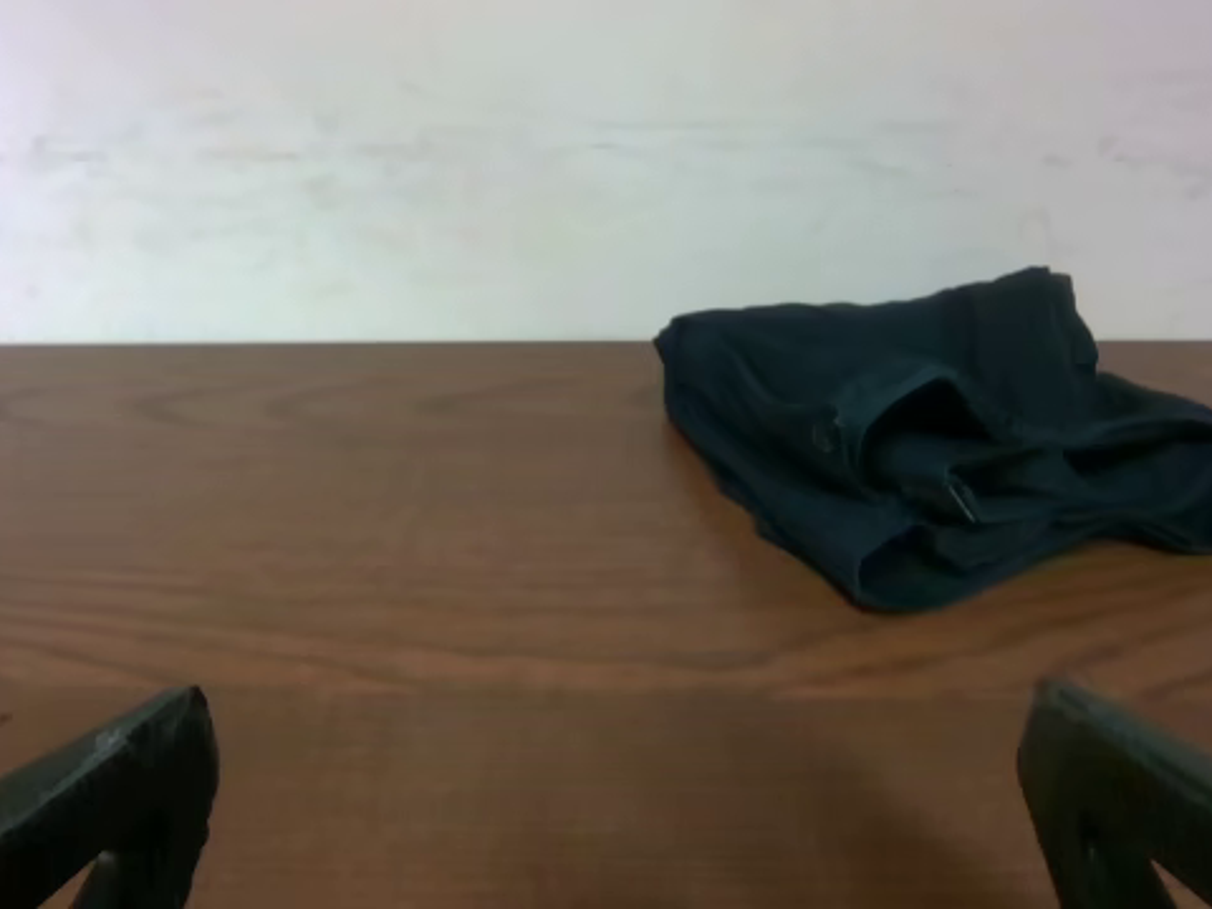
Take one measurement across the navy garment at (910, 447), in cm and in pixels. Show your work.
Physical span ≈ 24.1 cm
Edge pixels: (713, 473), (1208, 408)
Apparent span = √((1208 - 713)² + (473 - 408)²) = 499 px
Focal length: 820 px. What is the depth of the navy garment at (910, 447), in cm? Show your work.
Distance = focal length · physical span / apparent span = 820 · 24.1 / 499 = 39.6 cm
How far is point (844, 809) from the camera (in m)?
0.28
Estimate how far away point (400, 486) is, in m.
0.46
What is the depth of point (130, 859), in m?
0.08
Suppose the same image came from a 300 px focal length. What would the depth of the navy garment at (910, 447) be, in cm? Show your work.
Distance = focal length · physical span / apparent span = 300 · 24.1 / 499 = 14.5 cm
